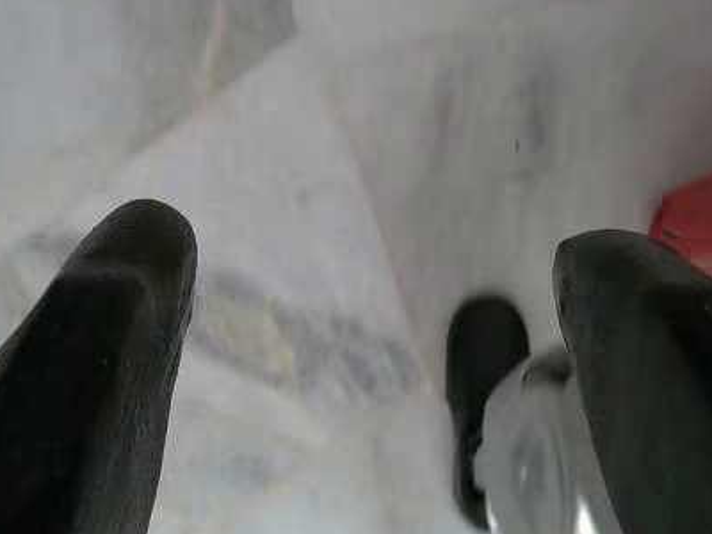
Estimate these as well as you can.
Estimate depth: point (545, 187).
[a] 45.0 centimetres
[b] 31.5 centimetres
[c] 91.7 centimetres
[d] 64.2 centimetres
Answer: d
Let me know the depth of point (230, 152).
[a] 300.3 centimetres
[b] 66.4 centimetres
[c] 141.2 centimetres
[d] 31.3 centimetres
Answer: b
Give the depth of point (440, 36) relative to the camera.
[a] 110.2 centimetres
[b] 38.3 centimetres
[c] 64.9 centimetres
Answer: c
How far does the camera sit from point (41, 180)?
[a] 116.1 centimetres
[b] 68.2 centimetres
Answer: b
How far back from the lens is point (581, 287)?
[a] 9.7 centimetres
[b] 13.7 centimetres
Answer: a
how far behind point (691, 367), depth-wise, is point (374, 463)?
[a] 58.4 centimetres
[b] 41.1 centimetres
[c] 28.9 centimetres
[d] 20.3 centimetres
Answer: a
